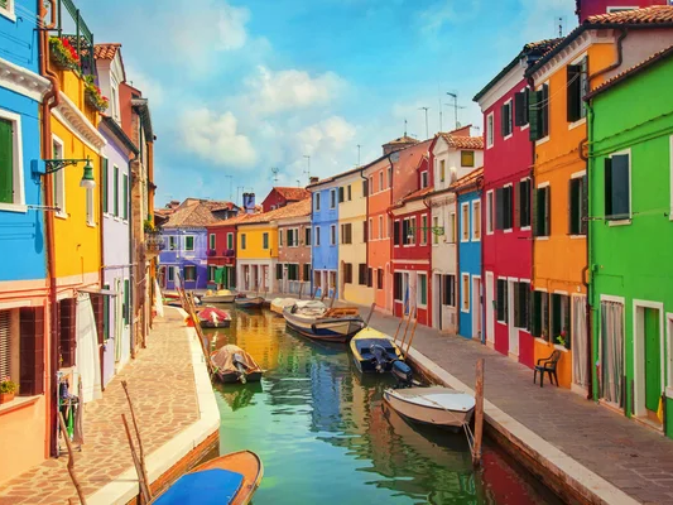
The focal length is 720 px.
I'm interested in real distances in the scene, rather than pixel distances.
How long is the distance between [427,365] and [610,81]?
9.98 meters

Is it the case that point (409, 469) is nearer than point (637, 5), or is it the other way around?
point (409, 469)

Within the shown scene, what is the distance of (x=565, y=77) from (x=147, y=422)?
38.8ft

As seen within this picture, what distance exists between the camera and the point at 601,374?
48.3 feet

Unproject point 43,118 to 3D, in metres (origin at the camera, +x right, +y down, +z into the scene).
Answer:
(-4.50, -2.07, 11.11)

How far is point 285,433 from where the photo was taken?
1654 centimetres

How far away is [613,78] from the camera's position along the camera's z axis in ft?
45.2

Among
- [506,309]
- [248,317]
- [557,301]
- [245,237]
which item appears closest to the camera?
[557,301]

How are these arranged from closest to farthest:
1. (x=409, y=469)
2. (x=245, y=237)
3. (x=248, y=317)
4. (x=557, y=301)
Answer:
(x=409, y=469) < (x=557, y=301) < (x=248, y=317) < (x=245, y=237)

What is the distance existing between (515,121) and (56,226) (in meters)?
13.2

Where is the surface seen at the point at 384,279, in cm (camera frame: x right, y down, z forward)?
(261, 147, 3917)

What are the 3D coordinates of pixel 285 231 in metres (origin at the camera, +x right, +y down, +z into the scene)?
(-3.97, -1.64, 56.81)

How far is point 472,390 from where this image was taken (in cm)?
1701

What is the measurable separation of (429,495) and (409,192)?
2539 cm

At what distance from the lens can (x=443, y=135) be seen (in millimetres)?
29567

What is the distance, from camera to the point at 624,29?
1475cm

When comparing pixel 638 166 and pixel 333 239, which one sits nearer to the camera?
pixel 638 166

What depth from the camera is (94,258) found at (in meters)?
16.0

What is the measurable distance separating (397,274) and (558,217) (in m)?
19.5

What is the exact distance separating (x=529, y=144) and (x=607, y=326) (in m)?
6.66

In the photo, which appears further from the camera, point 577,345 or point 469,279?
point 469,279

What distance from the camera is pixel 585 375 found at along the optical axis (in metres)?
15.5

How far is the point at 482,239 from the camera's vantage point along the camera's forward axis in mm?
24532
